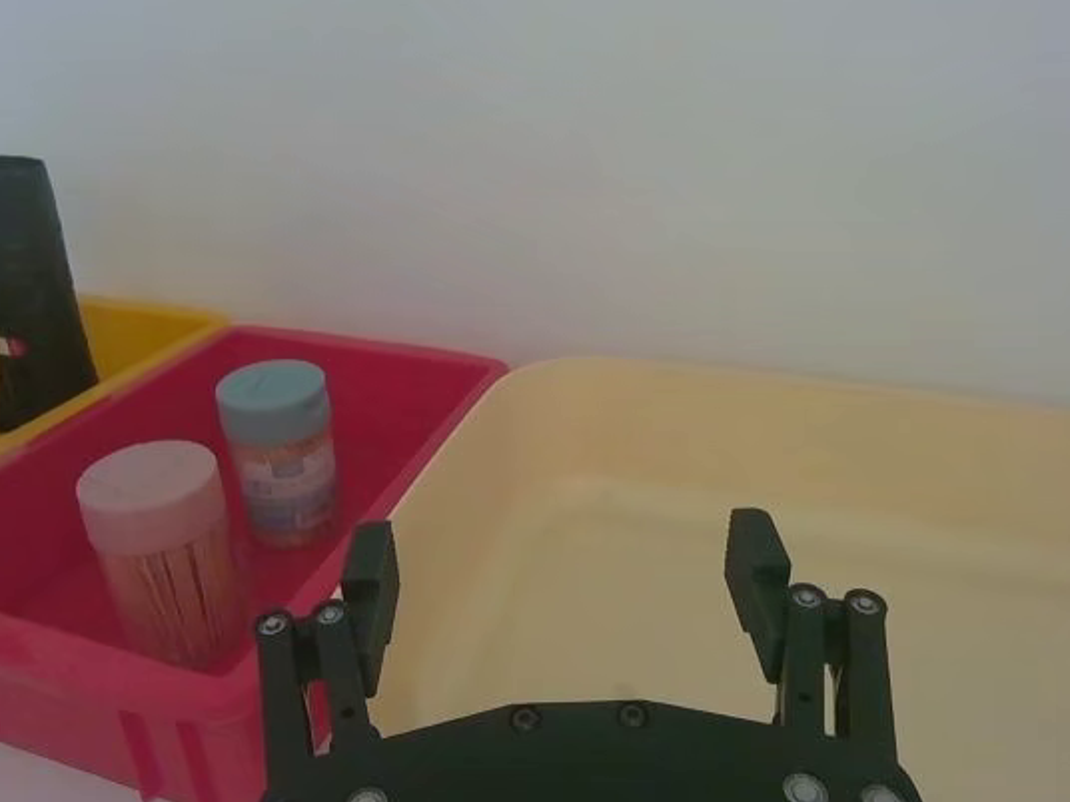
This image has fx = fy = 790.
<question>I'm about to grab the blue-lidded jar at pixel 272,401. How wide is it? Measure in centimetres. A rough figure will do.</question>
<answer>4 centimetres.</answer>
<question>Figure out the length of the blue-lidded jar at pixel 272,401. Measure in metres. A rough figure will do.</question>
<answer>0.09 metres.</answer>
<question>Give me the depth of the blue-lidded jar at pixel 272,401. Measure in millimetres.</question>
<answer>346 millimetres.</answer>
